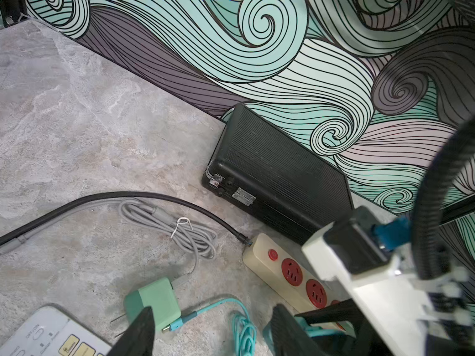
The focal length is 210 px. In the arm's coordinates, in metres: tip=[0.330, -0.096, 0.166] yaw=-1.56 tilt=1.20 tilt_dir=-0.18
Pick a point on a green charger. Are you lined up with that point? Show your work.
Green charger: pixel (156, 295)
Spot straight below the gripper: (144, 346)
Error right in the picture ≈ -0.002 m
Error up in the picture ≈ 0.037 m
Picture right, in the arm's axes = (cos(yaw), sin(yaw)) = (cos(-1.56), sin(-1.56)) = (0.011, -1.000)
Picture up, in the arm's axes = (-sin(yaw), cos(yaw)) = (1.000, 0.011)
Move = error right · picture right + error up · picture up = -0.002 · (0.011, -1.000) + 0.037 · (1.000, 0.011) = (0.037, 0.002) m
Goal = tip + move = (0.330, -0.096) + (0.037, 0.002) = (0.367, -0.094) m
Distance to move = √(0.037² + 0.002²) = 0.037 m
Lined up (within 0.02 m)? 0.037 ≥ 0.02, so no
